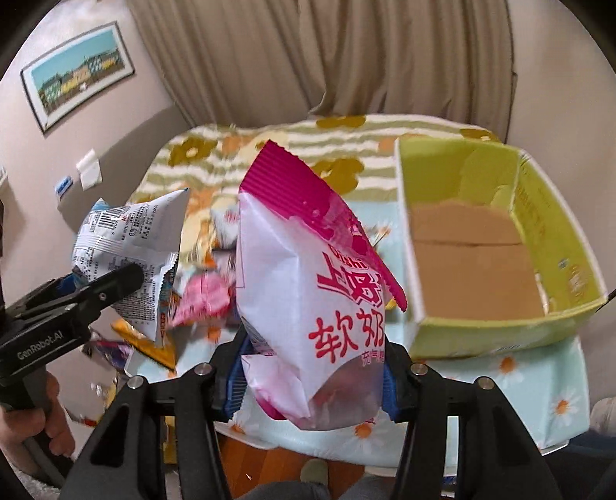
Distance of the spot at (x=376, y=362) from the lens?
(a) 8.3cm
(b) 18.2cm
(c) 40.0cm
(d) 87.9cm
-> a
Is the spot at (x=159, y=86) set back farther from the camera than the spot at (x=369, y=436)?
(a) No
(b) Yes
-> b
Let me know the depth of the spot at (x=495, y=185).
(a) 8.8cm
(b) 32.5cm
(c) 62.6cm
(d) 16.9cm
-> b
Now determine: the spot at (x=325, y=251) or the spot at (x=423, y=275), which is farther from the camera?
(a) the spot at (x=423, y=275)
(b) the spot at (x=325, y=251)
-> a
Distance between the spot at (x=376, y=362) and the spot at (x=325, y=251) please
(a) 1.4cm
(b) 2.5cm
(c) 4.8cm
-> c
